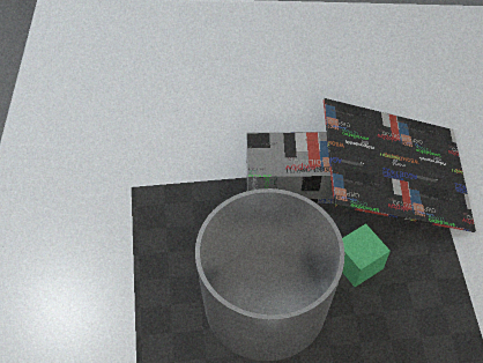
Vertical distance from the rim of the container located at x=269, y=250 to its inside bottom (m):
0.107 m
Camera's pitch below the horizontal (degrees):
55 degrees
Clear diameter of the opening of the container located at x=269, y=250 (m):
0.130 m
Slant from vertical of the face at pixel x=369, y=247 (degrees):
90 degrees
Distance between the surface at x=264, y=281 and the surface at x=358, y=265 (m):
0.103 m
